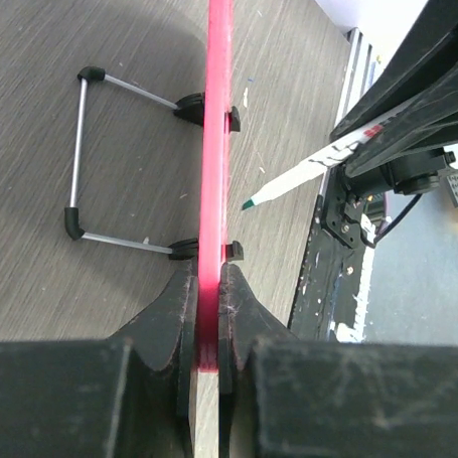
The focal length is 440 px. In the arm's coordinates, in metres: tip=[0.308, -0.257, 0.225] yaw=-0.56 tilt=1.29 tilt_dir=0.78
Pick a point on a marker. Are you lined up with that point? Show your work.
Marker: at (294, 179)
Where the gripper would land if lowered straight down: (26, 323)
Error right in the picture ≈ 0.059 m
Error up in the picture ≈ 0.053 m
Picture right, in the arm's axes = (cos(yaw), sin(yaw)) = (cos(-0.56), sin(-0.56)) = (0.847, -0.531)
Picture up, in the arm's axes = (-sin(yaw), cos(yaw)) = (0.531, 0.847)
Move = error right * picture right + error up * picture up = 0.059 * (0.847, -0.531) + 0.053 * (0.531, 0.847) = (0.078, 0.014) m
New position = tip + move = (0.308, -0.257) + (0.078, 0.014) = (0.386, -0.243) m
Length of the move = sqrt(0.078^2 + 0.014^2) = 0.079 m
Lined up (within 0.02 m)? 0.079 >= 0.02, so no
